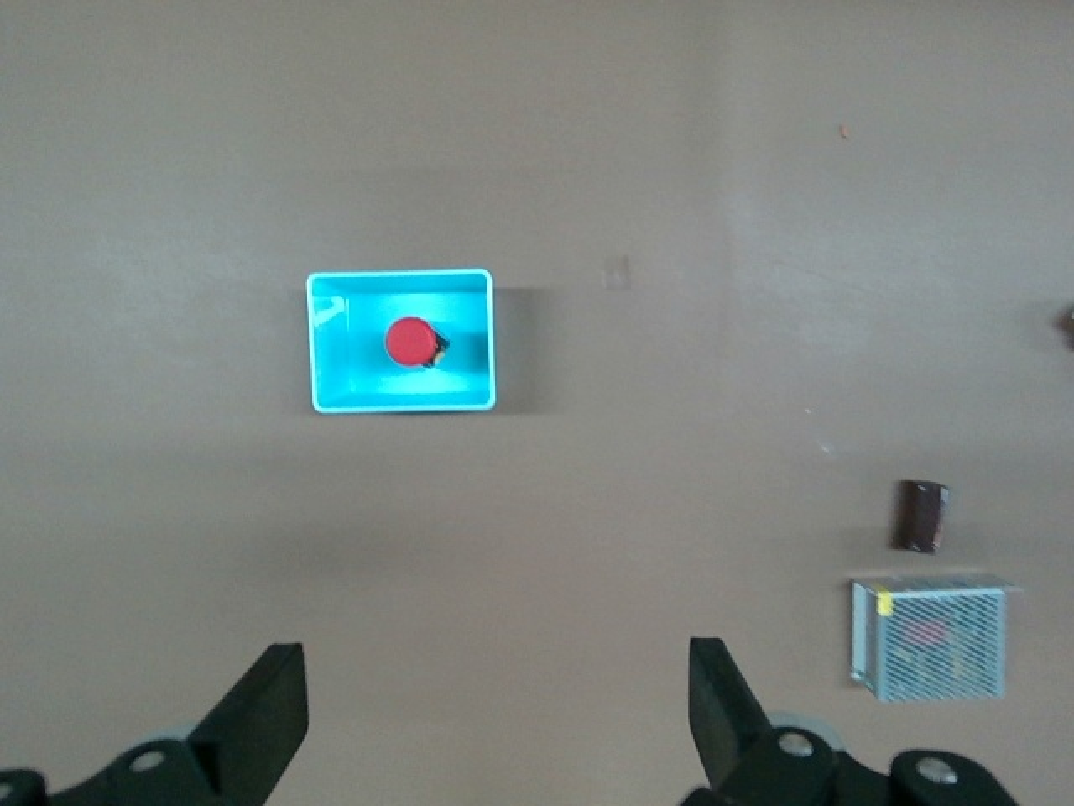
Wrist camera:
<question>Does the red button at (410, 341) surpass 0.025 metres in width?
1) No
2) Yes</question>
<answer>2)</answer>
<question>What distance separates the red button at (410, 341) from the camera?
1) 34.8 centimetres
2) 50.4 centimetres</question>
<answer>2)</answer>
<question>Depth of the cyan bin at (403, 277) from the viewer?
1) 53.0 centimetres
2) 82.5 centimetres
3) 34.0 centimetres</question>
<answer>1)</answer>
